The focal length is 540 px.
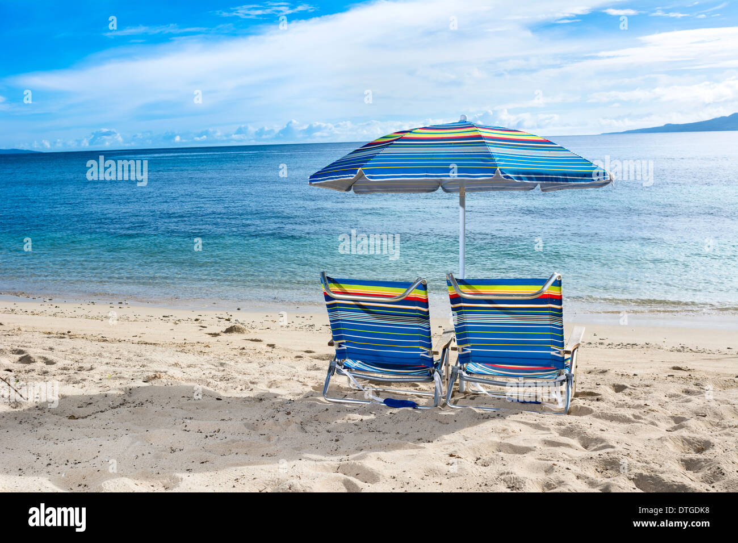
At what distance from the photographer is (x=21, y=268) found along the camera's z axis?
46.5 feet

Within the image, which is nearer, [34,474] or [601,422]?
[34,474]

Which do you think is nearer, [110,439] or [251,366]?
[110,439]

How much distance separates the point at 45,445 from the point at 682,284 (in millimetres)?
11115

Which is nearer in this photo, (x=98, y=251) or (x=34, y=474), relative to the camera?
(x=34, y=474)

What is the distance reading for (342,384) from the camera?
5039 millimetres

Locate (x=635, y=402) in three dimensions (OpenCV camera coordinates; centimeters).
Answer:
(215, 106, 432)

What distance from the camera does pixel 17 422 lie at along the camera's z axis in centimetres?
384

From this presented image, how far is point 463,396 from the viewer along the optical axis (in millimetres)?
4613

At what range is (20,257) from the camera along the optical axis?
51.5ft

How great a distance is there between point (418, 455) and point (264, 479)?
94 centimetres

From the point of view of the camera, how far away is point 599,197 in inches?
1109

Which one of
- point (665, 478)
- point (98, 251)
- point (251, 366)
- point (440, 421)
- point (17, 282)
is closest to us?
point (665, 478)

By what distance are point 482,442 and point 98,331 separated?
20.3ft

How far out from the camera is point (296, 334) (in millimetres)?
7602

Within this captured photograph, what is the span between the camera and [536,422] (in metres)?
3.85

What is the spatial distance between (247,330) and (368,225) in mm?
14395

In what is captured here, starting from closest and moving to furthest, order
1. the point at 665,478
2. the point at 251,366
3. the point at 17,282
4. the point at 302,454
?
the point at 665,478, the point at 302,454, the point at 251,366, the point at 17,282

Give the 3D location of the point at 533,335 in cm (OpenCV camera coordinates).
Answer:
(125, 49, 407)

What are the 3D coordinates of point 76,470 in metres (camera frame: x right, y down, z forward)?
(-1.66, 1.13, 3.05)

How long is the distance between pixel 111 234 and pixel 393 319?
59.8 ft

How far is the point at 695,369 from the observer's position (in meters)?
5.72

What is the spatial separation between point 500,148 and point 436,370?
183 centimetres
